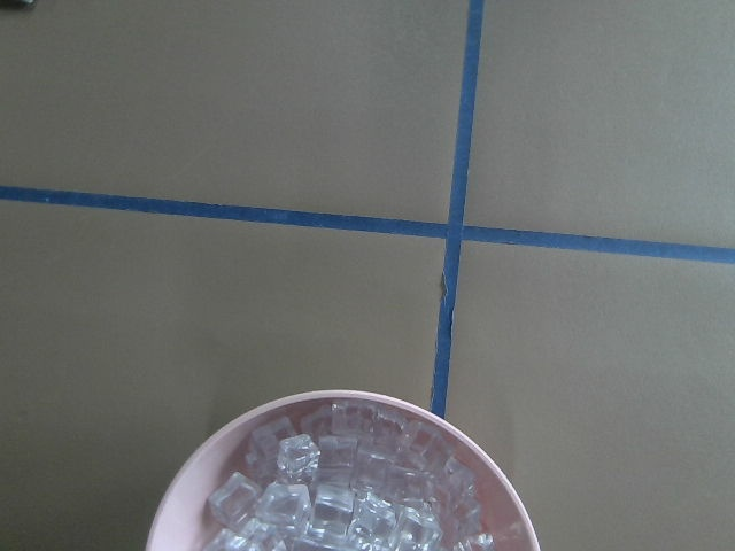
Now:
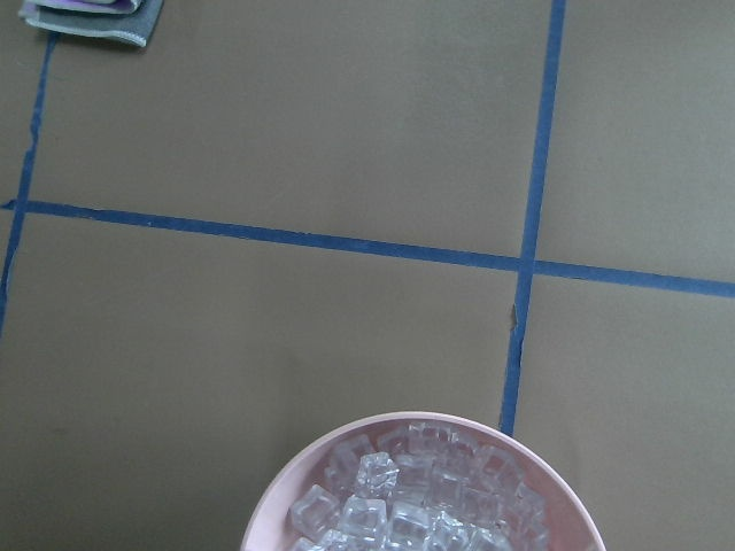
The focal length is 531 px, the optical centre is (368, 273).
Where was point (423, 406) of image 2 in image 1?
[351, 384]
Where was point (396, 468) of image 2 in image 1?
[318, 451]
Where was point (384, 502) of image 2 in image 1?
[305, 486]
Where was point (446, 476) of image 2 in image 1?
[373, 456]
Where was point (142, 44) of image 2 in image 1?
[29, 1]
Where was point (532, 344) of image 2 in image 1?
[462, 314]
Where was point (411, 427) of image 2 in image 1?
[335, 406]
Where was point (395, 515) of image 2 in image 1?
[318, 500]
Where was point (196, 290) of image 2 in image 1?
[103, 271]
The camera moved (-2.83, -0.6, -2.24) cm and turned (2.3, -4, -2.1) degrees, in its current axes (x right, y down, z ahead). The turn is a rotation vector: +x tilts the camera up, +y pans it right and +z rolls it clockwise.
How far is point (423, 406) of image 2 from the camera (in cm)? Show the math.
In image 1: (351, 384)
Lens distortion: small
Corrected for the turn = (351, 384) rotated by (-2.3, 4, 2.1) degrees = (384, 406)
Parallax in x = 384 - 423 = -39 px
Pixels from centre = 384 - 368 = 16 px
Depth = (focal length × move right - pixels from centre × move ahead) / parallax = (531 × (-2.83) - 16 × (-2.24)) / (-39) = (-1502.73 - (-35.84)) / (-39) = -1466.89 / (-39) = 37.6 cm
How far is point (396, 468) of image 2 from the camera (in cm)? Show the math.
In image 1: (318, 451)
Lens distortion: small
Corrected for the turn = (318, 451) rotated by (-2.3, 4, 2.1) degrees = (348, 473)
Parallax in x = 348 - 396 = -48 px
Pixels from centre = 348 - 368 = -20 px
Depth = (focal length × move right - pixels from centre × move ahead) / parallax = (531 × (-2.83) - (-20) × (-2.24)) / (-48) = (-1502.73 - 44.8) / (-48) = -1547.53 / (-48) = 32.2 cm
